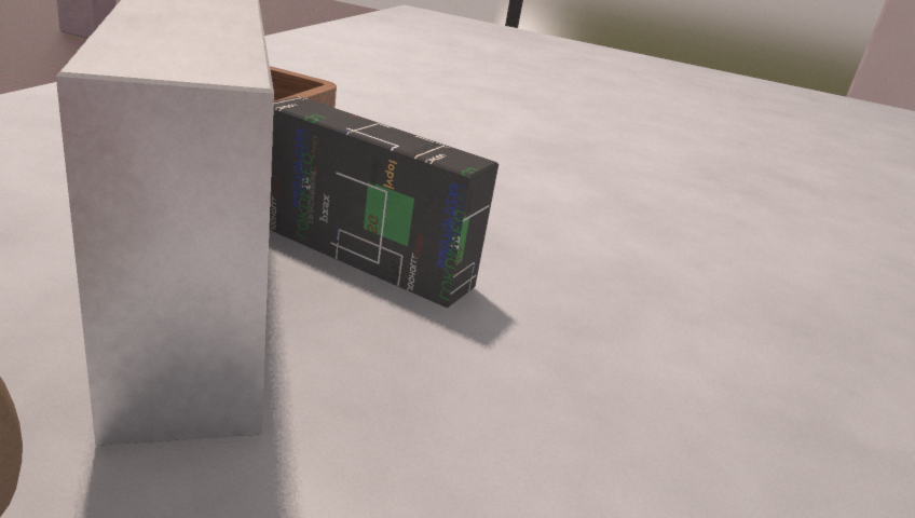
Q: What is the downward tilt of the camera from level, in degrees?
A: 27
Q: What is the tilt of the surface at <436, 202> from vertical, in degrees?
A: 0
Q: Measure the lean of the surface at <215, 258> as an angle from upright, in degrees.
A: 0
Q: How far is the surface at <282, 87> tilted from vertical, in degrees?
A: 0
